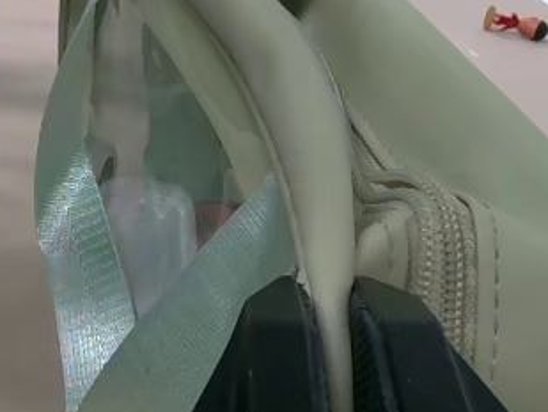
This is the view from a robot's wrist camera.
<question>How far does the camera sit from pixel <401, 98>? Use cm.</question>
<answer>Approx. 14.0 centimetres</answer>
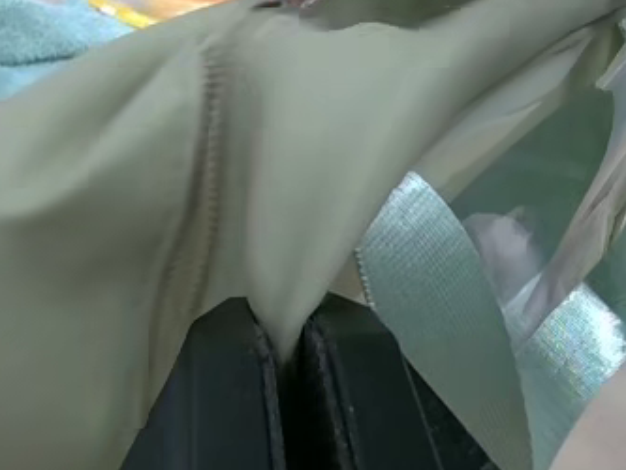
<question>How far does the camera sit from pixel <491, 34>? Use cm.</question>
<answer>Approx. 12.7 centimetres</answer>
